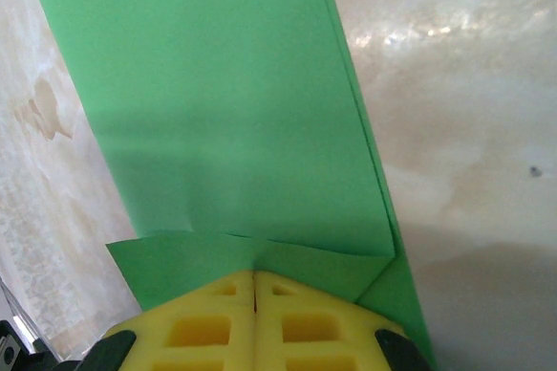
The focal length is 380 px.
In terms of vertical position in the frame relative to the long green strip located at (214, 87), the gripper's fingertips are further down.
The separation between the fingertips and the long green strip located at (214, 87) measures 2.0 in.
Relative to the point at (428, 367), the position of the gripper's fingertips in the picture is higher.
